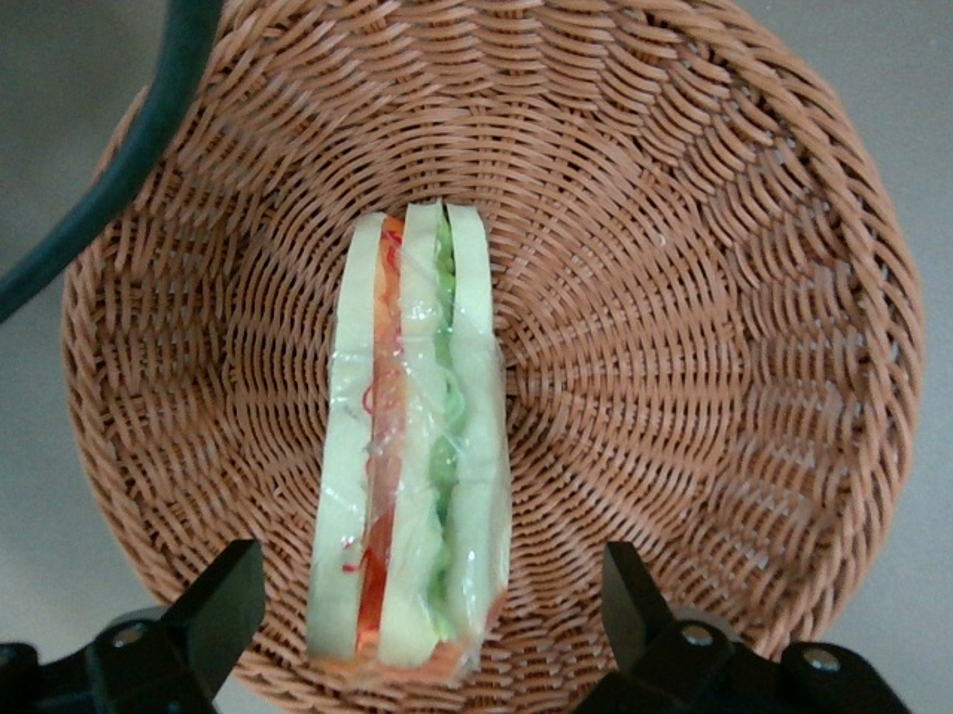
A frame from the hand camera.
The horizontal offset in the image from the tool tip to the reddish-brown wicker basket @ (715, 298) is 10 cm to the right.
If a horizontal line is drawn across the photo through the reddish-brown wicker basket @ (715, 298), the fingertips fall below it.
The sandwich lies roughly 3 cm from the fingertips.
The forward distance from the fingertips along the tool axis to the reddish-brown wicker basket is 7 cm.
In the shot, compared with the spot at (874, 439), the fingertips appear lower.
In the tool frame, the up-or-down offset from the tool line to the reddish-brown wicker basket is 7 cm up.
